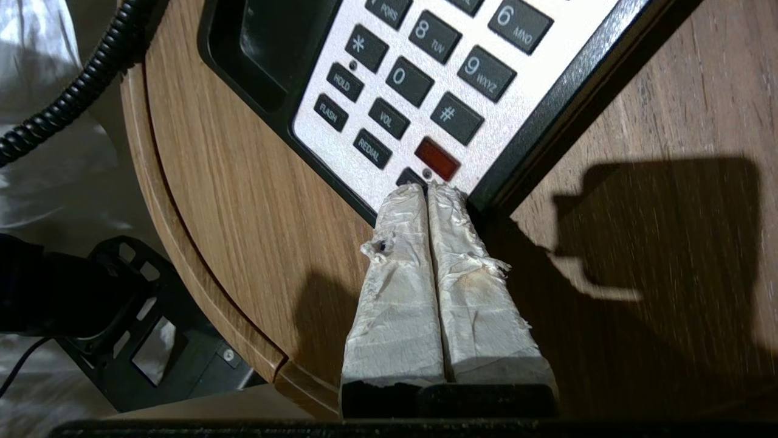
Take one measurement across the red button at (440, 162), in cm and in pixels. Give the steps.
Actual size ≈ 1.5 cm
Edges: (419, 144), (453, 173)
Size in pixels = √((453 - 419)² + (173 - 144)²) = 45 px
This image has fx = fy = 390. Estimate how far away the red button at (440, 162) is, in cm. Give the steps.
Depth = focal length × actual size / size in pixels = 390 × 1.5 / 45 = 13.0 cm
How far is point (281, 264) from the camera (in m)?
0.21
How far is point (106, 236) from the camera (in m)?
0.55
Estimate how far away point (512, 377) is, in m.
0.06
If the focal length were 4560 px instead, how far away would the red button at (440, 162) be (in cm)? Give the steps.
Depth = focal length × actual size / size in pixels = 4560 × 1.5 / 45 = 152.0 cm
